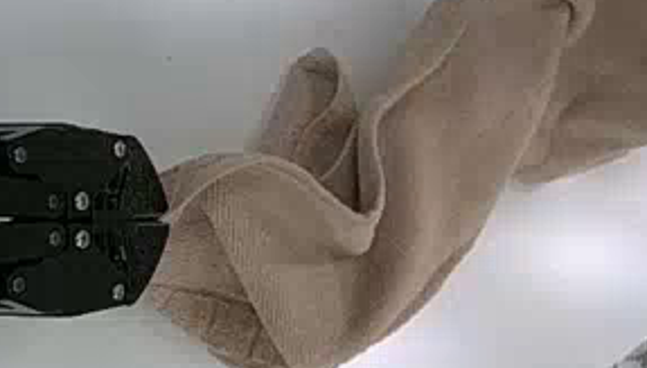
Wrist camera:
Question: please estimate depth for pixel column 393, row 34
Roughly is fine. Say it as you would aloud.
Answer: Three hundred forty-five millimetres.

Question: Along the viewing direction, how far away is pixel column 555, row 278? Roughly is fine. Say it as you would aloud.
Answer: Four hundred ninety-five millimetres.

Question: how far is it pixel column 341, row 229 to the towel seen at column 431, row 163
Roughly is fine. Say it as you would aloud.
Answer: Eighty-six millimetres.

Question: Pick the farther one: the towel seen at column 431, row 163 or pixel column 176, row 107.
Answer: The towel seen at column 431, row 163.

